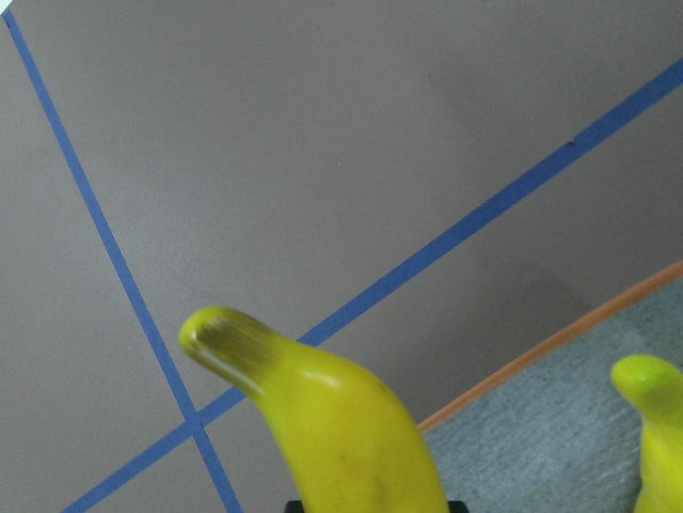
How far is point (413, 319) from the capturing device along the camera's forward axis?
0.872 ft

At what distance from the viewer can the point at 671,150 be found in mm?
228

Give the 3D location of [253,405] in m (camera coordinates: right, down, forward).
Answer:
(-0.053, 0.088, 0.297)

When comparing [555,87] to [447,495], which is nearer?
[447,495]

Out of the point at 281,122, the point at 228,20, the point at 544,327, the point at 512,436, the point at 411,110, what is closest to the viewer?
the point at 512,436

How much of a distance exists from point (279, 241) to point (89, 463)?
0.21 meters

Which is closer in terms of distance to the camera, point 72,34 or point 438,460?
point 438,460

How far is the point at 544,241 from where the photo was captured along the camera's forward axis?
0.24 m

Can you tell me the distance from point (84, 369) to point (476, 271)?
0.915 ft

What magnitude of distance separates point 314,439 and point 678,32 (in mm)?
246

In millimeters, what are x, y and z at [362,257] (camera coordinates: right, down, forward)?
(12, -1, 280)

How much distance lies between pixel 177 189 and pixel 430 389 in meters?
0.21

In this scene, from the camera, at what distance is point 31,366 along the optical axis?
372 millimetres

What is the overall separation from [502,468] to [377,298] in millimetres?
111

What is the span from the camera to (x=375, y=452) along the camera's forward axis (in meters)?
0.14

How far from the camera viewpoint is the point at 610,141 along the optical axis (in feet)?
0.78

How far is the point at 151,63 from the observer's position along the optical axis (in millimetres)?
357

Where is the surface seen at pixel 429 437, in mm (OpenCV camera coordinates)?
(35, 70, 195)

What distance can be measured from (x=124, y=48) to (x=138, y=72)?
0.03 m

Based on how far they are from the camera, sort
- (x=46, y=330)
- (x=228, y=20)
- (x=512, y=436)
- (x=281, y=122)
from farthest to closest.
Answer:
(x=46, y=330) > (x=228, y=20) > (x=281, y=122) > (x=512, y=436)

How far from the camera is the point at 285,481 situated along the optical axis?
28.4cm

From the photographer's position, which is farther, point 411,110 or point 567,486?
point 411,110

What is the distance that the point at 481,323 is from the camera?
0.25 metres
